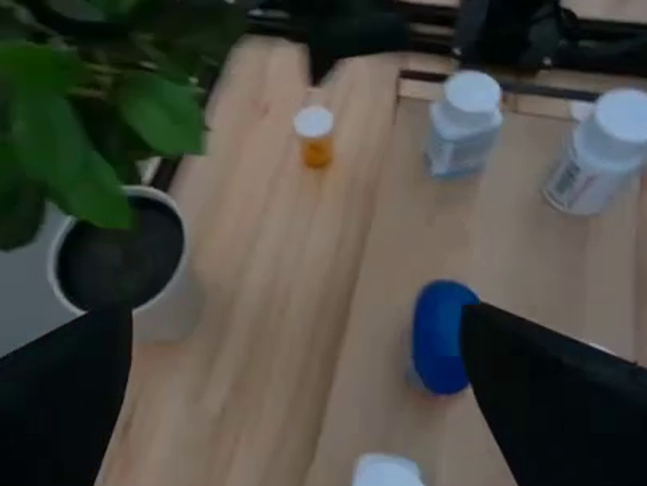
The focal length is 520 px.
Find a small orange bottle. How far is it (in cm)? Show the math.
Position in the image: (314, 119)
Endpoints: (313, 106), (313, 167)
Size in pixels = 167 - 106 = 61 px
Real size ~ 7.3 cm
Distance = focal length * real size / size in pixels = 520 * 7.3 / 61 = 62.2 cm
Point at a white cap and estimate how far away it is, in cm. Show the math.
Position in the image: (471, 100)
Endpoints: (444, 97), (500, 97)
Size in pixels = 500 - 444 = 56 px
Real size ~ 3.9 cm
Distance = focal length * real size / size in pixels = 520 * 3.9 / 56 = 36.2 cm
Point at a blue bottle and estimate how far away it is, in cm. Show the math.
Position in the image: (439, 369)
Endpoints: (435, 391), (450, 280)
Size in pixels = sqrt((450 - 435)**2 + (391 - 280)**2) = 112 px
Real size ~ 6.5 cm
Distance = focal length * real size / size in pixels = 520 * 6.5 / 112 = 30.2 cm
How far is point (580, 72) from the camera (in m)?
0.643
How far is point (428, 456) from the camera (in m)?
0.343
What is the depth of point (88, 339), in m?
0.084
